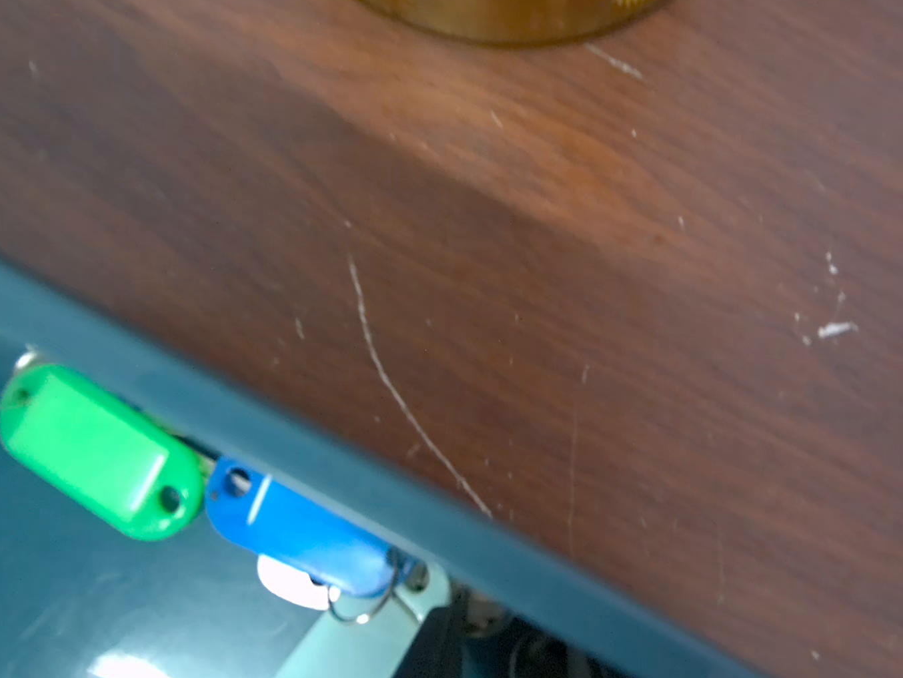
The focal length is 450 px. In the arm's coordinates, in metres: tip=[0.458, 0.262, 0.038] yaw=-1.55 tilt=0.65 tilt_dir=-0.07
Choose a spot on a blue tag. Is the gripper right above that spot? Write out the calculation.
Blue tag: pixel (265, 518)
Spot straight below the gripper: (492, 612)
Gap right in the image ≈ -0.053 m
Gap up in the image ≈ 0.021 m
Image right, in the arm's axes = (cos(yaw), sin(yaw)) = (cos(-1.55), sin(-1.55)) = (0.021, -1.000)
Image up, in the arm's axes = (-sin(yaw), cos(yaw)) = (1.000, 0.021)
Move = gap right × image right + gap up × image up = -0.053 × (0.021, -1.000) + 0.021 × (1.000, 0.021) = (0.020, 0.053) m
New position = tip + move = (0.458, 0.262) + (0.020, 0.053) = (0.478, 0.315) m
Length of the move = √(0.020² + 0.053²) = 0.057 m
Lined up (within 0.02 m)? 0.057 ≥ 0.02, so no
